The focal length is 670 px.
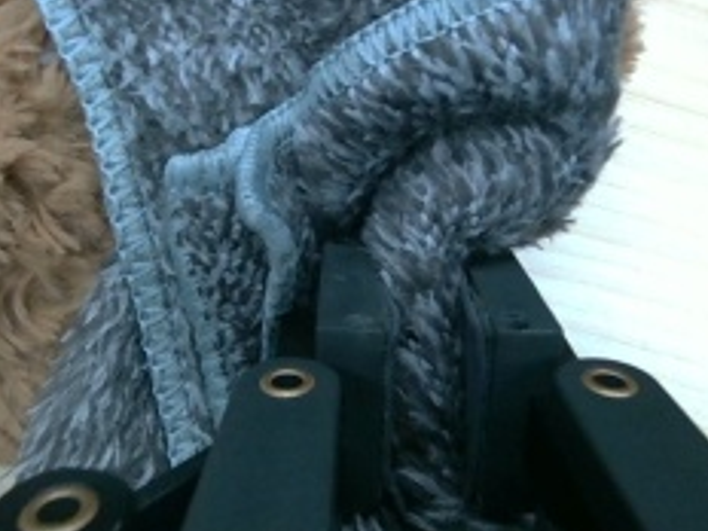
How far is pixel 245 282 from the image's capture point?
3.84 inches

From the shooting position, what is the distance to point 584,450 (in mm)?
64

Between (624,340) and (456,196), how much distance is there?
14.7 centimetres

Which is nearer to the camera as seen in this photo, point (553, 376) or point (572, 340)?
point (553, 376)

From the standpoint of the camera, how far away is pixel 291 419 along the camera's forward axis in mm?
66

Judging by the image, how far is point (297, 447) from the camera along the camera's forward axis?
2.44 inches

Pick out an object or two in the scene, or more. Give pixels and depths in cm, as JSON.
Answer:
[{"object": "grey fleece garment", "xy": [422, 157], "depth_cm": 8.8}]

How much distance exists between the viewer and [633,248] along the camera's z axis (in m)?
0.225

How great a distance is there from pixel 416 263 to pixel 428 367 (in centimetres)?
1.3

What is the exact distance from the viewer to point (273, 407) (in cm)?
6.7

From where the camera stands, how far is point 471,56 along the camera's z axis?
0.081 meters

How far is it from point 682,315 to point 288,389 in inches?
7.24

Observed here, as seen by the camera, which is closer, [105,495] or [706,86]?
[105,495]

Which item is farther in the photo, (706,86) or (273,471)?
(706,86)

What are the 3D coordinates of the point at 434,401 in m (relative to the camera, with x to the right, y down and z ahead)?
(0.010, 0.017, 0.086)

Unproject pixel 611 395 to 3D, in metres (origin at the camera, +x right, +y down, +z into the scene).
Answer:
(0.027, 0.013, 0.070)

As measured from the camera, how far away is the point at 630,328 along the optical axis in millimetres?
212
